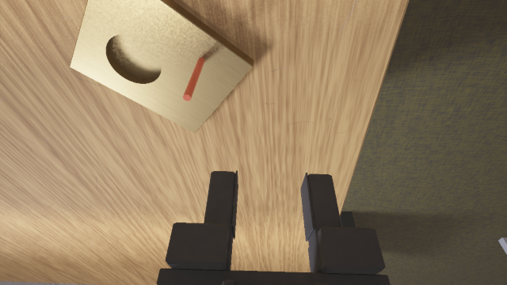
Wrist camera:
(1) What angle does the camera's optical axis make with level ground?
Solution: 44 degrees
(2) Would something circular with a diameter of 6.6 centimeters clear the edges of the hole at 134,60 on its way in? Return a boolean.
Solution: false
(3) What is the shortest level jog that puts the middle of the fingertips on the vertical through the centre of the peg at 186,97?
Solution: 5.4 centimeters
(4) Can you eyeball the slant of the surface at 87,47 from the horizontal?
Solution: 0 degrees
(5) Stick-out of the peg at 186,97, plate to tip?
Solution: 4.1 centimeters
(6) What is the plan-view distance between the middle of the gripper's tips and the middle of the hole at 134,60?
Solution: 9.5 centimeters
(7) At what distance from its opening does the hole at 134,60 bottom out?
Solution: 0.6 centimeters
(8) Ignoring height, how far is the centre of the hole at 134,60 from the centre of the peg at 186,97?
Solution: 4.5 centimeters
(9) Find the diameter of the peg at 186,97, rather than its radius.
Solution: 0.4 centimeters
